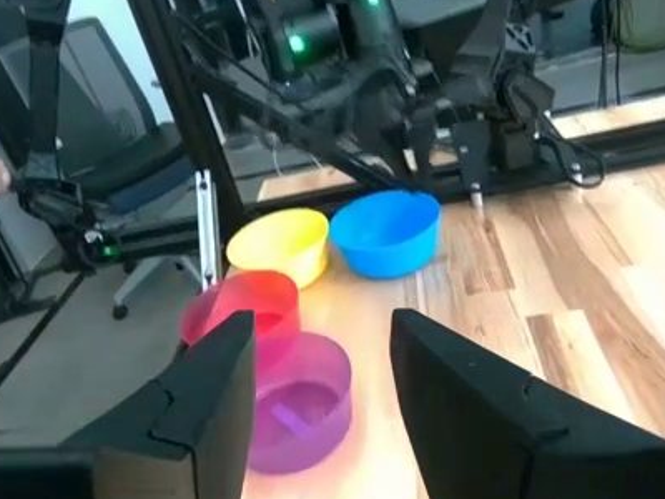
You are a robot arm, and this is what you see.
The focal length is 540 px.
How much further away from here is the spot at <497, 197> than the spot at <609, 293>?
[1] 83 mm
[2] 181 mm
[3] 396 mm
2

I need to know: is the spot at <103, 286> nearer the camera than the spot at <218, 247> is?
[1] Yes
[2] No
2

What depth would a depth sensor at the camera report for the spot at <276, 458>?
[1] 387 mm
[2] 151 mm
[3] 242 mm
1

